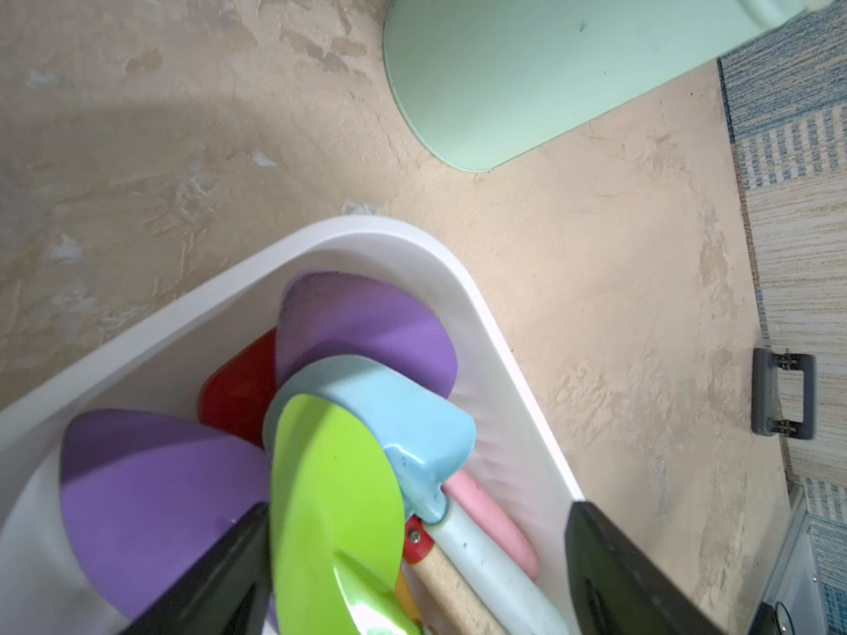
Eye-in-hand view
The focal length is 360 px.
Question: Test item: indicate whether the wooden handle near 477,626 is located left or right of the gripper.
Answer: Right

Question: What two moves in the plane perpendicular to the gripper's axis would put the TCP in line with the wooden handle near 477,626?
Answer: Right 0.023 meters, then down 0.104 meters

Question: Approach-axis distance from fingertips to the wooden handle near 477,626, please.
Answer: 0.024 meters

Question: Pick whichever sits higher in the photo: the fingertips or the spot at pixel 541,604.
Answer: The fingertips

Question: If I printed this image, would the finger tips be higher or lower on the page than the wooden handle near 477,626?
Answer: Higher

